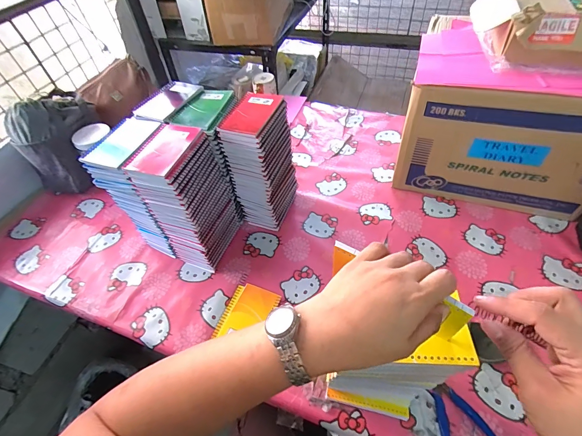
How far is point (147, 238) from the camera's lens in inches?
28.95

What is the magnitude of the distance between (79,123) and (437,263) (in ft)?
3.203

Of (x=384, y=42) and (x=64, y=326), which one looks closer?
(x=64, y=326)

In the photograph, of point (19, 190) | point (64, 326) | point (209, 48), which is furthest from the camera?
point (209, 48)

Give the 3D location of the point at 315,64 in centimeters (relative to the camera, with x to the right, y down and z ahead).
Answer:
(11.8, -74.7, 151.8)

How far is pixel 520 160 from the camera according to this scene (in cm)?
64.4

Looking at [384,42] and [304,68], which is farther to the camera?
[384,42]

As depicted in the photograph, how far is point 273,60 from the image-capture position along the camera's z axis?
109.8 centimetres

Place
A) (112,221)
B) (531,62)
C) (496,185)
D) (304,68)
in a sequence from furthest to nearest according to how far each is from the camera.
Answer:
1. (304,68)
2. (112,221)
3. (496,185)
4. (531,62)

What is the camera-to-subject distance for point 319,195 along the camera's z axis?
82.8 centimetres

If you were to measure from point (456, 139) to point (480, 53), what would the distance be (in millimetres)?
160

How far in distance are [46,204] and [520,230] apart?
4.043 ft

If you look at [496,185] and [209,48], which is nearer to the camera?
[496,185]

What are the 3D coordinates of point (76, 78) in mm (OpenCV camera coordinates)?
(-687, -446, 1001)

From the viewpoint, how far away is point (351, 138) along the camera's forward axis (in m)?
0.979

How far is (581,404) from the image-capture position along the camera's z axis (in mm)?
205

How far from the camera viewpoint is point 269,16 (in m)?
1.028

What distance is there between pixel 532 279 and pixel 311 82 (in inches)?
47.10

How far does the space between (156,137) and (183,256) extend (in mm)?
281

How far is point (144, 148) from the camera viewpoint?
0.546 meters

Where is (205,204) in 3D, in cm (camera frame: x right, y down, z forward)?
(-16.5, -2.6, 60.1)

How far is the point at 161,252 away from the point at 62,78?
677mm

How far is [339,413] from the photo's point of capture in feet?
1.675
